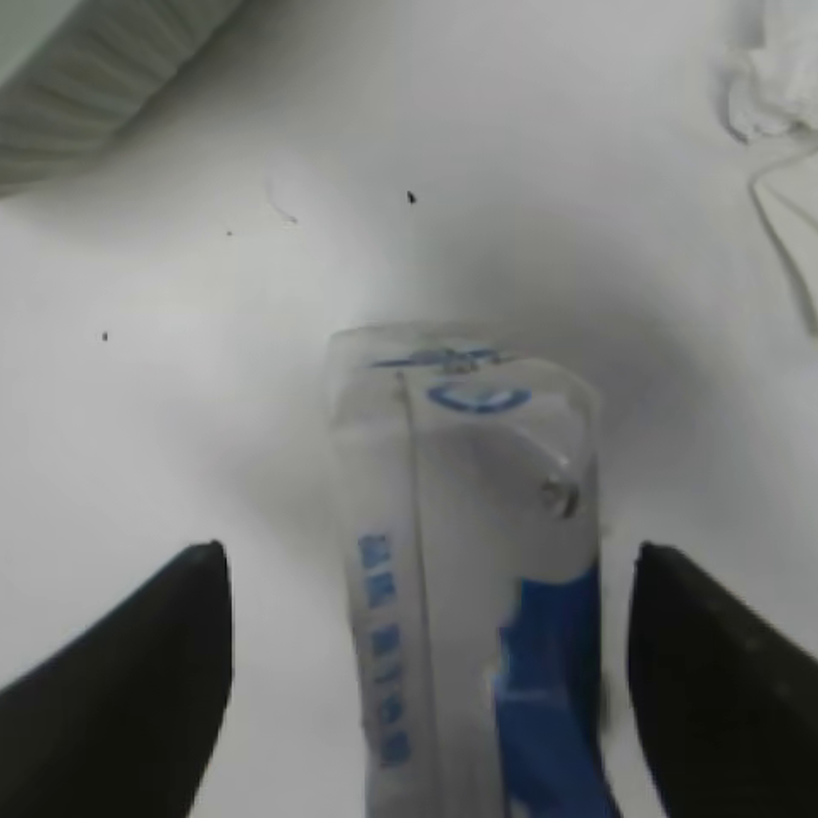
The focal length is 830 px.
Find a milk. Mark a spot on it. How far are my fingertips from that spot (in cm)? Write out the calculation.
Where the fingertips would meet: at (432, 610), depth ≈ 12.0 cm
Milk: at (464, 563), depth ≈ 10.8 cm
Forward = object depth − fingertip depth = 10.8 − 12.0 = -1.2 cm
Right of the fingertips ≈ 0.4 cm
Down from the fingertips ≈ -0.9 cm
Distance = √(forward² + right² + down²) = √((-1.2)² + 0.4² + (-0.9)²) = 1.6 cm
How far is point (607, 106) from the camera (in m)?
0.209
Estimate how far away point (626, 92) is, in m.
0.209
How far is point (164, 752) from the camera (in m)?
0.094
